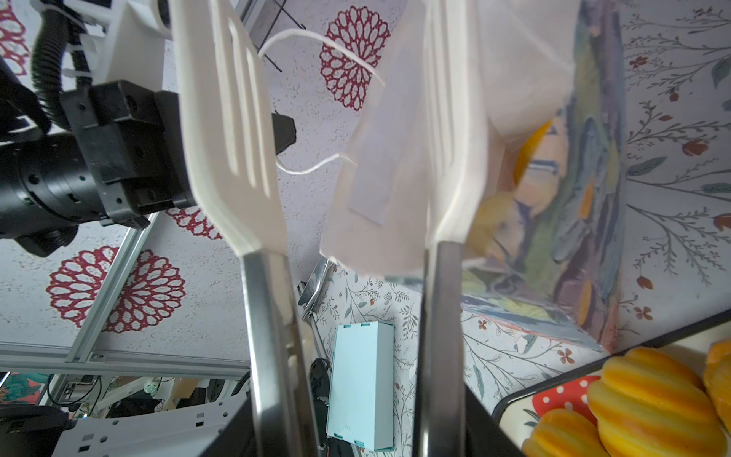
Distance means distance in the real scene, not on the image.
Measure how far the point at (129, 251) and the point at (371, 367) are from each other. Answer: Around 47.7 cm
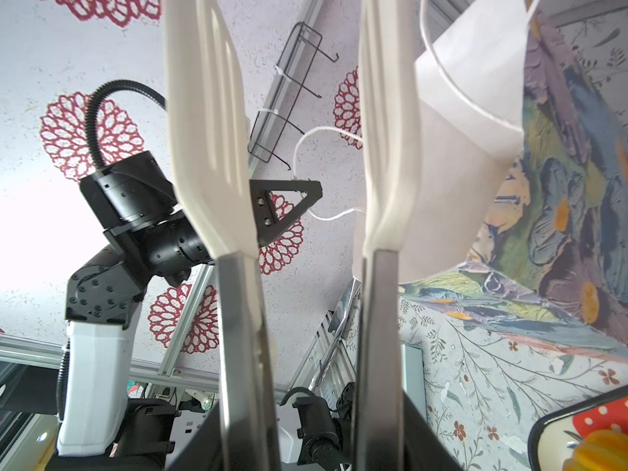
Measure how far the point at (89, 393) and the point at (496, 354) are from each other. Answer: Around 49.2 cm
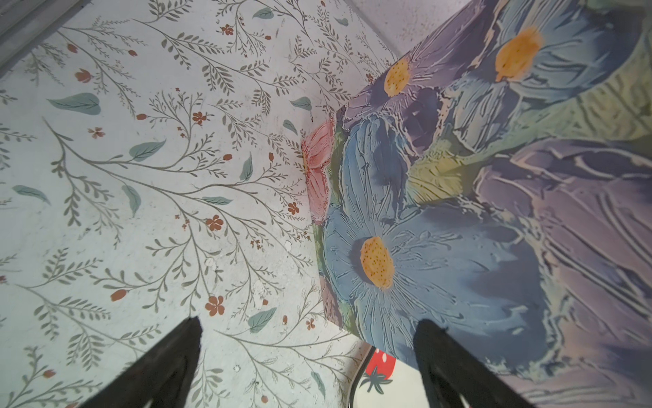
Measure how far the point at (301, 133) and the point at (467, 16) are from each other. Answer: Around 20.0 cm
